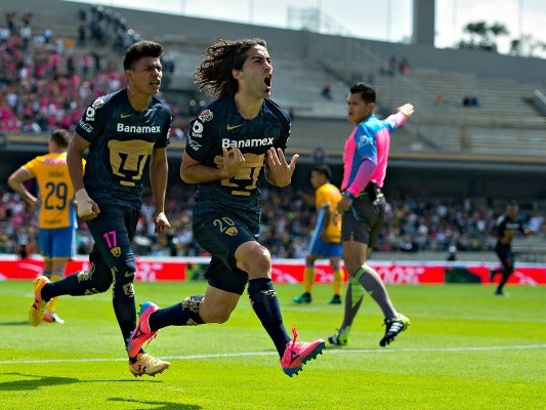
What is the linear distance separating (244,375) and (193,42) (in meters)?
47.2

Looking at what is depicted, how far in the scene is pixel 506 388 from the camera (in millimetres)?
8157

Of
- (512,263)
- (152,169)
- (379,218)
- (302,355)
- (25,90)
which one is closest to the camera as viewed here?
(302,355)

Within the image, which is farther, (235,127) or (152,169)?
(152,169)

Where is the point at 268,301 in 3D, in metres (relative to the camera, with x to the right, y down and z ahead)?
(-0.03, 0.64, 7.58)

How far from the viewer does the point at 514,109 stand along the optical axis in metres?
58.7

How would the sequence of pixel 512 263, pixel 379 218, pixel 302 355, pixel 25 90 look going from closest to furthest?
pixel 302 355 < pixel 379 218 < pixel 512 263 < pixel 25 90

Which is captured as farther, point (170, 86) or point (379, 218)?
point (170, 86)

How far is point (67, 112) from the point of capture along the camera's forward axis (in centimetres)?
4290

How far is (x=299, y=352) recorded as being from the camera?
7.32 m

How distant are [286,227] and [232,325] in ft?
102

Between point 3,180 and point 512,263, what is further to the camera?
point 3,180

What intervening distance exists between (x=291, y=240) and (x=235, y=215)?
3622cm

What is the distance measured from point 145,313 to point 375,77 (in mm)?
47415

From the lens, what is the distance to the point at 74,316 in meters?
16.0

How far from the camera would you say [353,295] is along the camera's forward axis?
12.0 m

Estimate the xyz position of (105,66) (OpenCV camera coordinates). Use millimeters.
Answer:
(-6962, -5753, 47405)

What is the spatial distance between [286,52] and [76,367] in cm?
4908

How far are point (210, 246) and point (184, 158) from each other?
0.66 metres

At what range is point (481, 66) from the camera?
213 ft

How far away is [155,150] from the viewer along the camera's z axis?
968 centimetres

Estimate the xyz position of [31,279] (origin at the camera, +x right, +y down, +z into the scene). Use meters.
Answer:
(-6.26, 1.92, 29.61)

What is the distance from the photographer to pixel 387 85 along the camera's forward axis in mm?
54397
